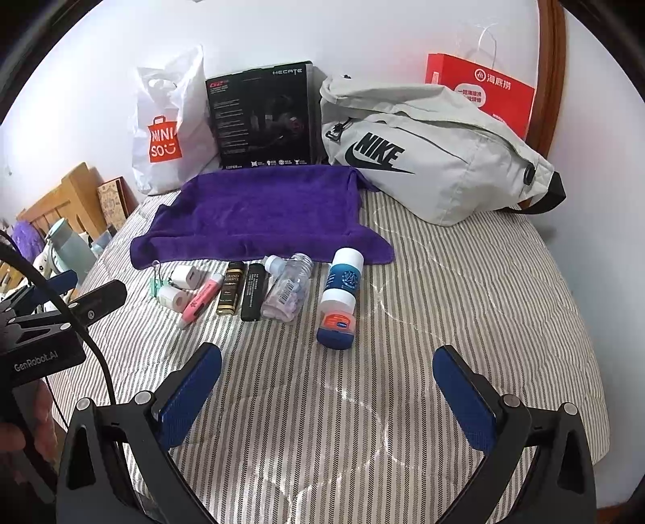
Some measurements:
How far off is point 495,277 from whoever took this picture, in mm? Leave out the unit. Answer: 289
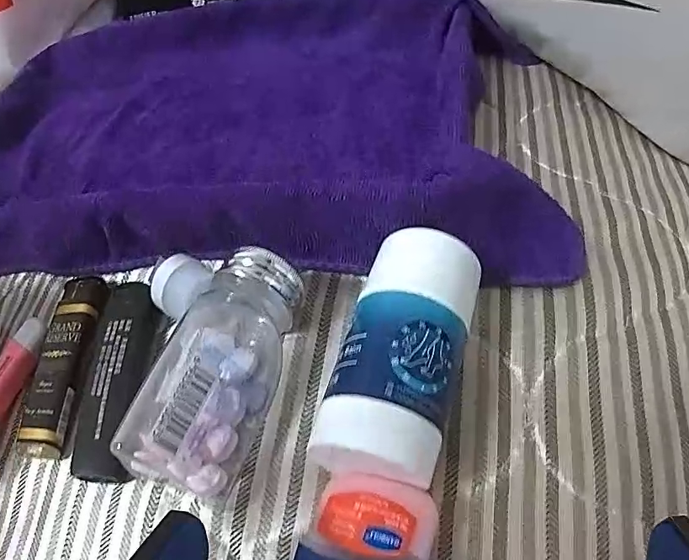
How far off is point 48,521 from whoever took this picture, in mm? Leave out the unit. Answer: 148
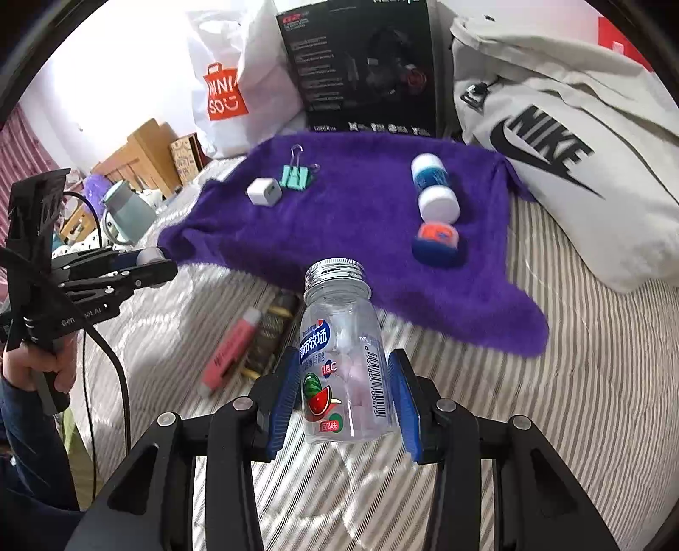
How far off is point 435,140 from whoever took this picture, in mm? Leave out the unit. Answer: 249
